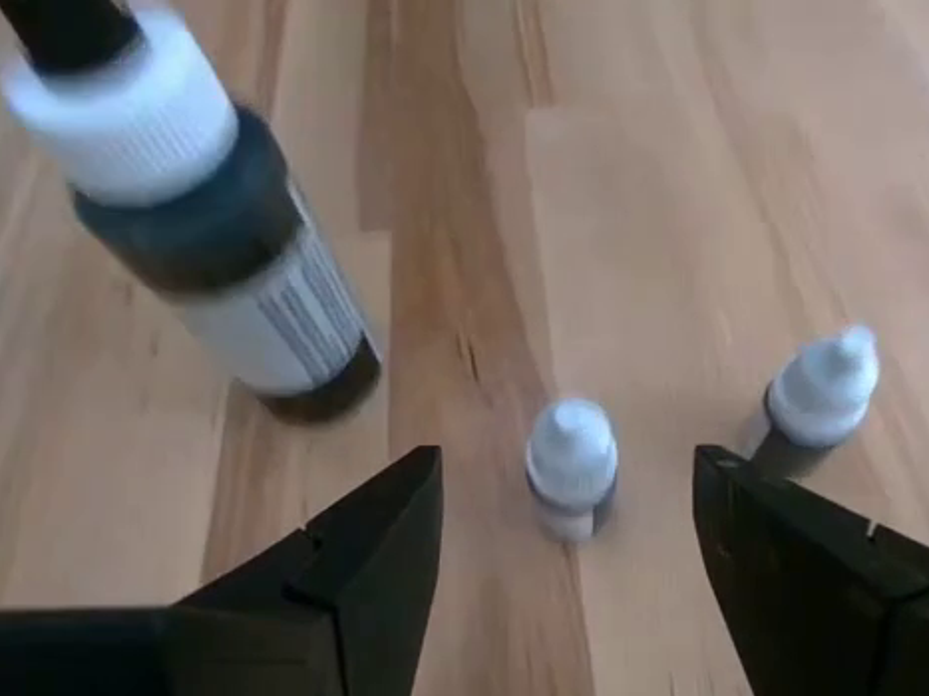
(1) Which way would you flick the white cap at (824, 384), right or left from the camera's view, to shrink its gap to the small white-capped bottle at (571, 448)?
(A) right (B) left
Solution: (B) left
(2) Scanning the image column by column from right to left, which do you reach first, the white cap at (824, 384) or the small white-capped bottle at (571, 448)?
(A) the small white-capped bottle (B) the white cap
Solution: (B) the white cap
